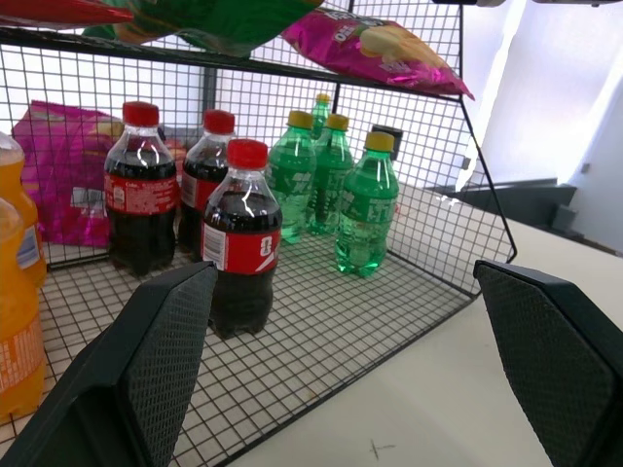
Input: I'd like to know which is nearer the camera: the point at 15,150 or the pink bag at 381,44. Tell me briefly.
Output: Closer: the point at 15,150
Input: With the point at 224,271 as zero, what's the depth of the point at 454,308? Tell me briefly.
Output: 126 mm, approximately.
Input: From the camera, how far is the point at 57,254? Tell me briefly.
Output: Close to 372 mm.
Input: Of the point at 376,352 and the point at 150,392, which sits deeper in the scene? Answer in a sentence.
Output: The point at 376,352 is further.
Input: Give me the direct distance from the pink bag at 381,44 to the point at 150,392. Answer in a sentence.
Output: It comes to 354 mm.
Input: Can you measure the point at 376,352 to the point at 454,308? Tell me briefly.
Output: Close to 130 mm.
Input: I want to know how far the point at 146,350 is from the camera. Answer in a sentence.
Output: It's 63 mm away.
